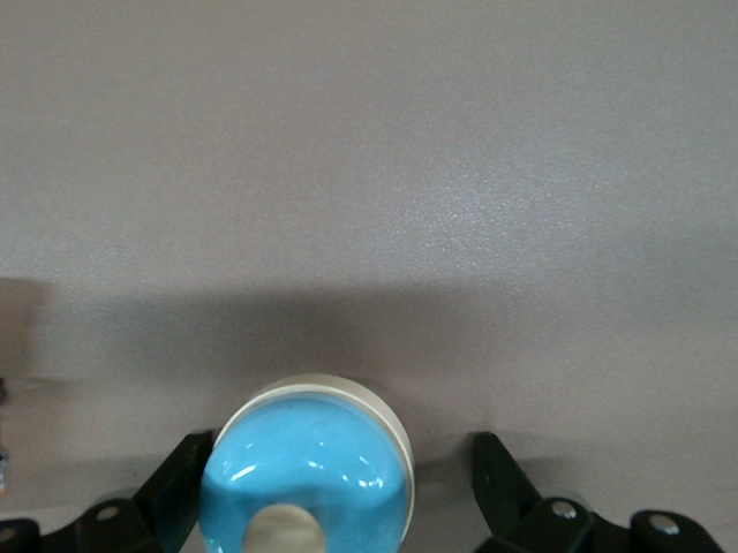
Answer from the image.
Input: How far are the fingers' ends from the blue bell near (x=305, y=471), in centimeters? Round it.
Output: 5 centimeters
